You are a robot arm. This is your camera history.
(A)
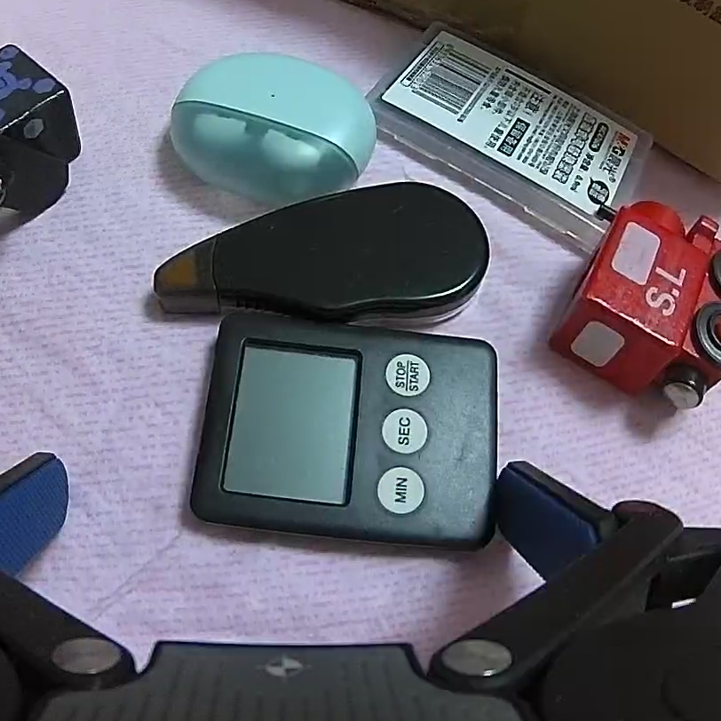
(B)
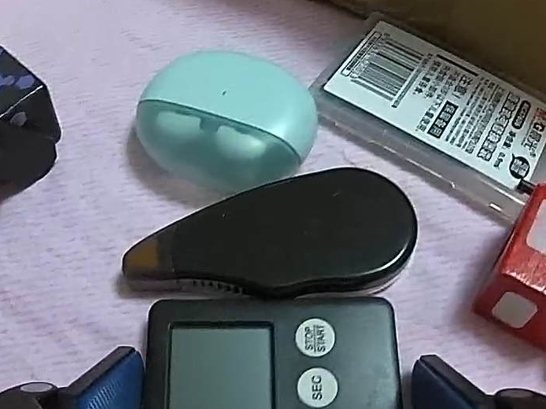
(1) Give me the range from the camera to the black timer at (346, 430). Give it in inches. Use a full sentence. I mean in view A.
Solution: The distance from the camera to the black timer at (346, 430) is 5.8 inches.
